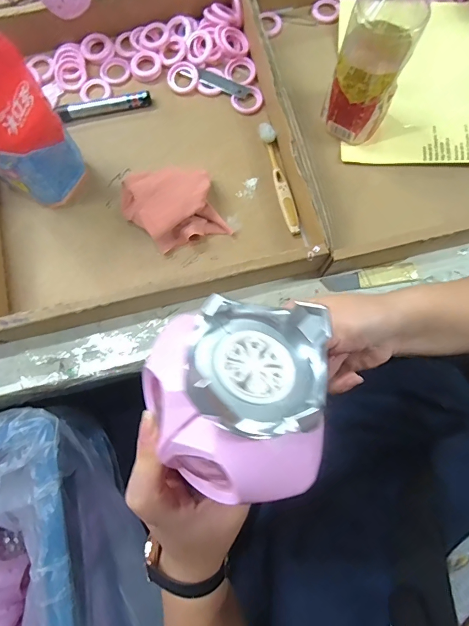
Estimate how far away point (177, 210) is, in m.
0.415
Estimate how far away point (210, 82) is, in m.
0.466
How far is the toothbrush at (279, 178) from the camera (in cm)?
44.3
